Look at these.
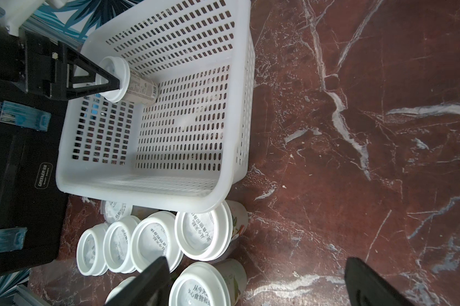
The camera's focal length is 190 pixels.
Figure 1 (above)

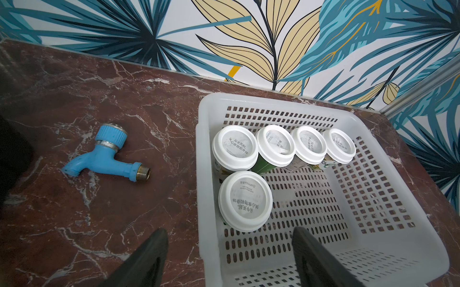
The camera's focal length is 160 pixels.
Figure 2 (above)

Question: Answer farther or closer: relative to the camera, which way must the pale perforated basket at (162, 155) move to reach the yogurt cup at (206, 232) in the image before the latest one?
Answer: Closer.

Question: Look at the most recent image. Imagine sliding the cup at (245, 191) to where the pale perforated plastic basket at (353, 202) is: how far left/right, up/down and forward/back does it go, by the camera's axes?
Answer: Right by 23.2 cm, down by 5.3 cm and forward by 11.1 cm.

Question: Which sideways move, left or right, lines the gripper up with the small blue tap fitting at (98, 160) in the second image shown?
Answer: Left.

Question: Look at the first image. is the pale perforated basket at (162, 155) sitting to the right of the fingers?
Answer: No.

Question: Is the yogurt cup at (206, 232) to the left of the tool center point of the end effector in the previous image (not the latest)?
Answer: Yes.

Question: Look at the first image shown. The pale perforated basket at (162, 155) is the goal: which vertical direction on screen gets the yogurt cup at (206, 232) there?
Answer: Up.

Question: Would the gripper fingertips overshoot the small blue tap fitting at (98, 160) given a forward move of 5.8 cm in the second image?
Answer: No.

